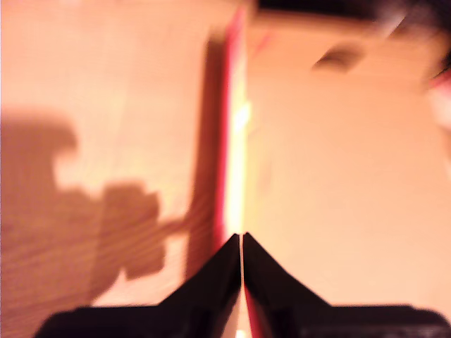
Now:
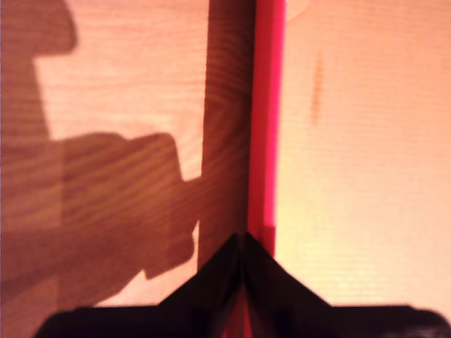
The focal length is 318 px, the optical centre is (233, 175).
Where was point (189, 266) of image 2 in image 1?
hidden
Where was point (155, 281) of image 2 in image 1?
hidden
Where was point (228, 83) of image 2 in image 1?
[211, 182]
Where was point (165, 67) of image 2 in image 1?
[171, 173]
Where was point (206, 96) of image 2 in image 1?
[195, 189]
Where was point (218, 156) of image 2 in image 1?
[203, 228]
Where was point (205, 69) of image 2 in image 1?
[196, 174]
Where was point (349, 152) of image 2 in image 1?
[298, 229]
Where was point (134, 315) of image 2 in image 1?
on the gripper
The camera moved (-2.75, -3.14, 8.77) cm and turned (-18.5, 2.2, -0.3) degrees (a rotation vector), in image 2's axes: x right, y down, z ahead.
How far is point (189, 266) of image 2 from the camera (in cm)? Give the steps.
Match in image 1: hidden, so can't triangulate
Estimated depth ≈ 16.8 cm
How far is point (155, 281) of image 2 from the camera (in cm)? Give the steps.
Match in image 1: hidden, so can't triangulate
Estimated depth ≈ 15.8 cm
